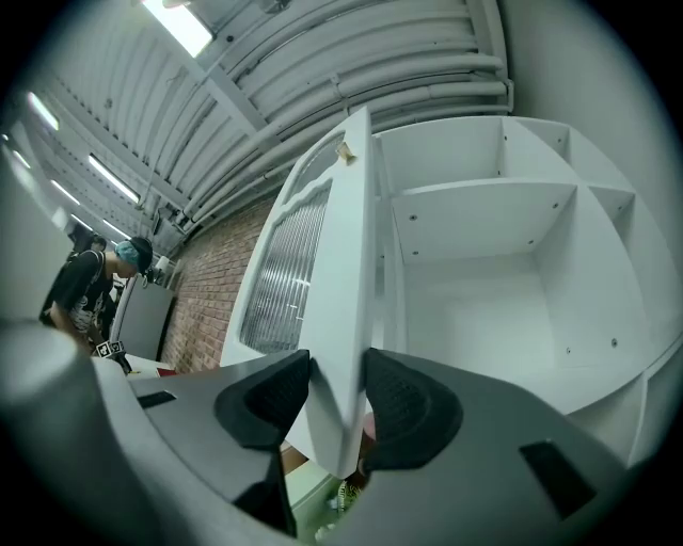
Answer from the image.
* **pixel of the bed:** not found
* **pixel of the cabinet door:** (344, 268)
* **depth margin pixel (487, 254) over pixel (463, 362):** 2.1 in
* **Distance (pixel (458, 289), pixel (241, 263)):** 44.8 in
